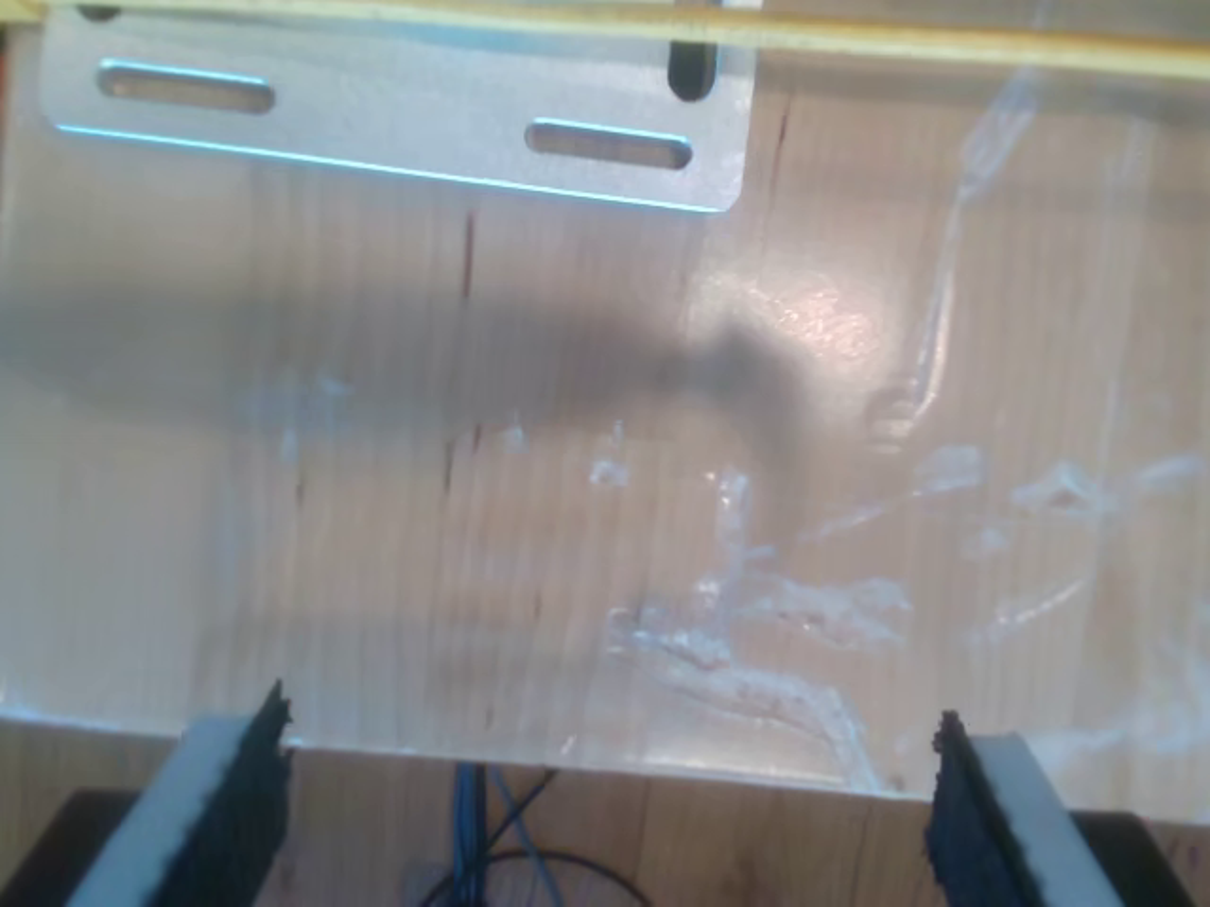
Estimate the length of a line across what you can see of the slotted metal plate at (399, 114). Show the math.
Real span: about 12.5 cm
Opposite edges: (39, 61), (746, 133)
Apparent span = sqrt((746 - 39)^2 + (133 - 61)^2) = 711 px
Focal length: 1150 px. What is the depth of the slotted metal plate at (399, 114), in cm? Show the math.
Distance from the camera = focal length * real span / apparent span = 1150 * 12.5 / 711 = 20.2 cm
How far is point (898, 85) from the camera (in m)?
0.22
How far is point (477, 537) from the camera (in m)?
0.22
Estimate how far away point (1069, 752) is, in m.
0.24
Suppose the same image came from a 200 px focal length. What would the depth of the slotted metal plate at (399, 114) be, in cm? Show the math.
Distance from the camera = focal length * real span / apparent span = 200 * 12.5 / 711 = 3.5 cm
